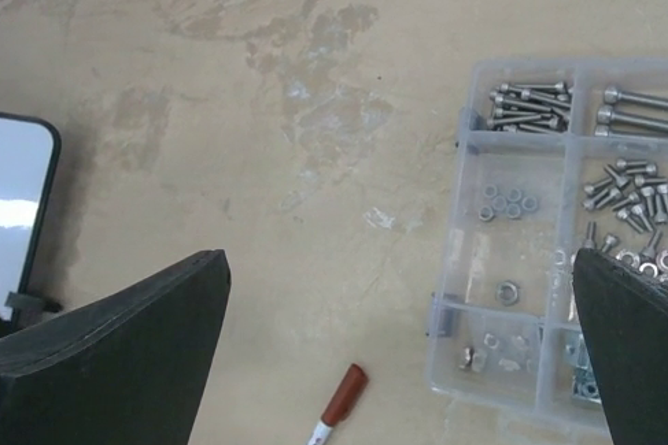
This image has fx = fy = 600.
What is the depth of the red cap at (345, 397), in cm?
39.7
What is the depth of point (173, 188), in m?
0.505
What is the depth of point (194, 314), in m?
0.120
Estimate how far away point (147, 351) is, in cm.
9.6
